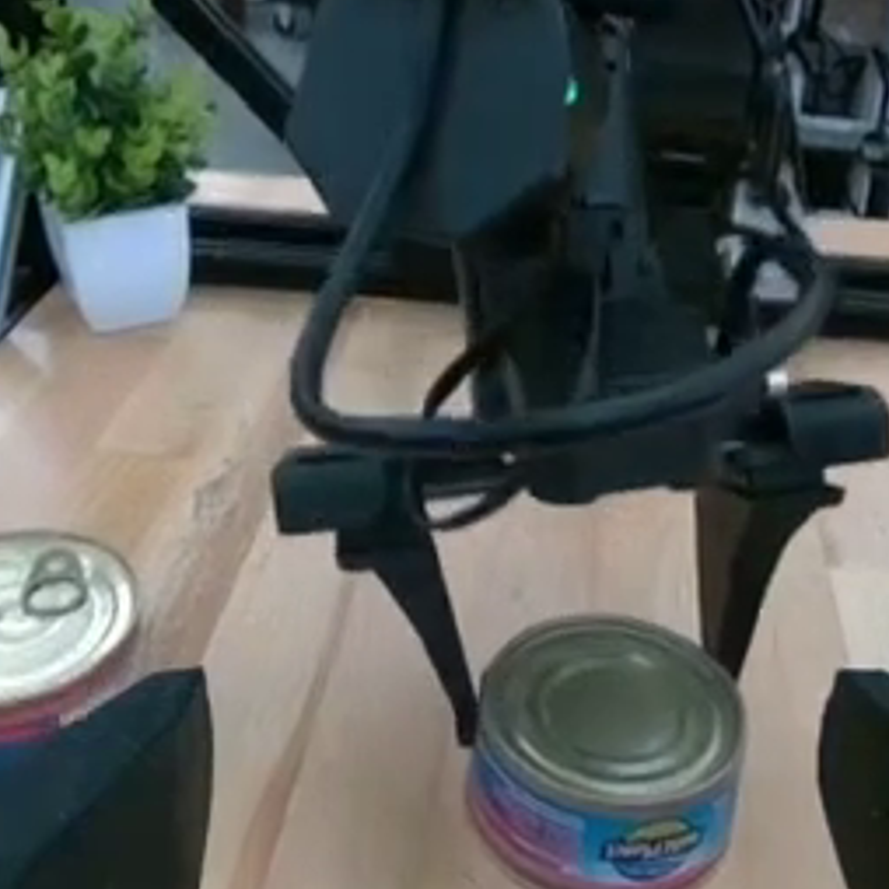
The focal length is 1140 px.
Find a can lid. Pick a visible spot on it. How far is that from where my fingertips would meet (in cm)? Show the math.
Where the fingertips would meet: pixel (514, 710), depth ≈ 10.9 cm
Can lid: pixel (610, 701), depth ≈ 33.2 cm
Ahead = object depth - fingertip depth = 33.2 - 10.9 = 22.3 cm
Right of the fingertips ≈ 5.0 cm
Down from the fingertips ≈ 3.5 cm
Distance = √(ahead² + right² + down²) = √(22.3² + 5.0² + 3.5²) = 23.1 cm
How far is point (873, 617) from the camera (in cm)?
43.3
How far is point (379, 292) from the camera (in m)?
0.654
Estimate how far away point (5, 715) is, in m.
0.341
